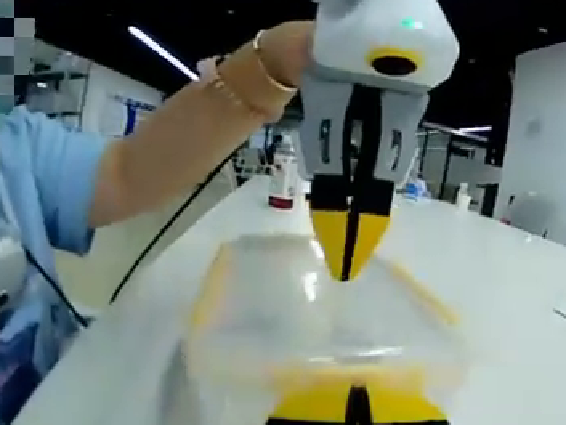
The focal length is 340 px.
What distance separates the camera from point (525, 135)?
285.7 cm

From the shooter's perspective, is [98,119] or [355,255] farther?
[98,119]

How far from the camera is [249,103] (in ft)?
0.851

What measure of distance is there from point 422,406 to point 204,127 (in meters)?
0.258

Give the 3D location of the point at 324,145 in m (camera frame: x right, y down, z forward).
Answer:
(0.024, -0.040, 0.198)

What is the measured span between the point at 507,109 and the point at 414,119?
4.583 metres

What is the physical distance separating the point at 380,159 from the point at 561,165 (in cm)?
323.2

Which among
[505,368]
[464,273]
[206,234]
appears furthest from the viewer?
[206,234]

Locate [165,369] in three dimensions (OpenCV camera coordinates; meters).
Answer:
(-0.091, 0.111, 0.220)

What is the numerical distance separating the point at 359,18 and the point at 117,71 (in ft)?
21.439

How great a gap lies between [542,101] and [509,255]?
305.3cm

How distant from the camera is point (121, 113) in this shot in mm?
5470

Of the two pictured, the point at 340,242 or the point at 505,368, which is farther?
the point at 505,368

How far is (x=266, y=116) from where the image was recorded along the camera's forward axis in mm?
271

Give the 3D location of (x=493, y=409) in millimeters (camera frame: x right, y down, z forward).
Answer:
(148, 146, 181)

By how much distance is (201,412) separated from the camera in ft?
0.593

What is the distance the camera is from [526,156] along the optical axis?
282.5cm

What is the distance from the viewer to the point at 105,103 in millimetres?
5224

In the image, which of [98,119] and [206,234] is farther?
[98,119]

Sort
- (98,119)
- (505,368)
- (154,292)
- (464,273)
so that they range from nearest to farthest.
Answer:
(505,368) < (154,292) < (464,273) < (98,119)

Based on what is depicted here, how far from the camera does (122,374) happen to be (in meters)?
0.205

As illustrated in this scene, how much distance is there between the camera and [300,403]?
0.093 m

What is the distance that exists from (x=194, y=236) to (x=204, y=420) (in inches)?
16.71
